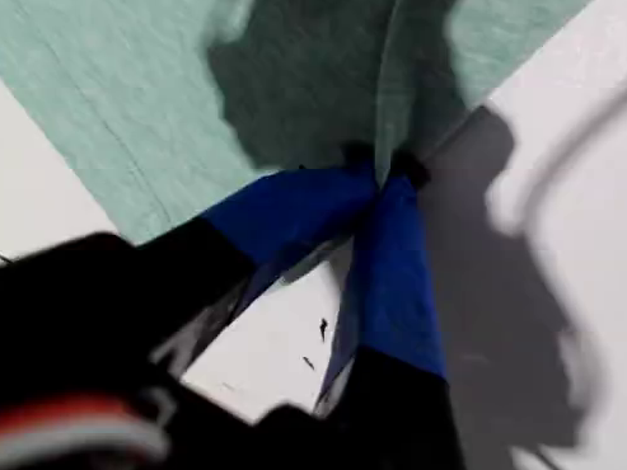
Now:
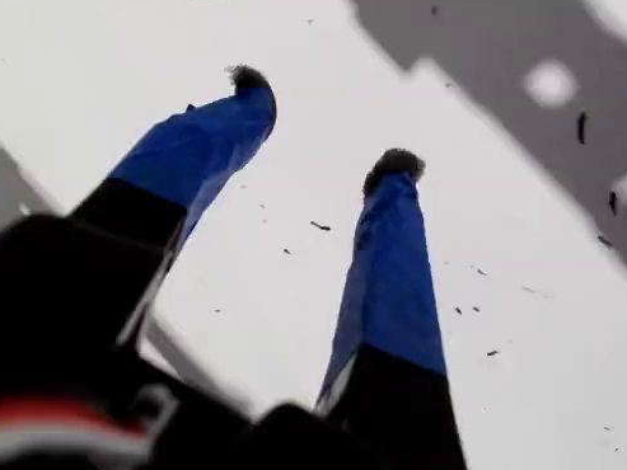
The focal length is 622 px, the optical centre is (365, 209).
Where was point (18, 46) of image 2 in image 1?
out of view
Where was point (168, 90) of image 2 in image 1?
out of view
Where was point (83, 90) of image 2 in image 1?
out of view
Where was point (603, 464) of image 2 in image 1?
out of view
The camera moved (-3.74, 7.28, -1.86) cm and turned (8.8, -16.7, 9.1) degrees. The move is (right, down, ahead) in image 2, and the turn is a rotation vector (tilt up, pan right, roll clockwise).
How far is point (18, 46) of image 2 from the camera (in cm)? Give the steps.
Match in image 1: out of view, so can't triangulate
Depth ≈ 34.7 cm
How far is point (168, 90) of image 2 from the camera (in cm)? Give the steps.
Match in image 1: out of view, so can't triangulate
Depth ≈ 30.6 cm
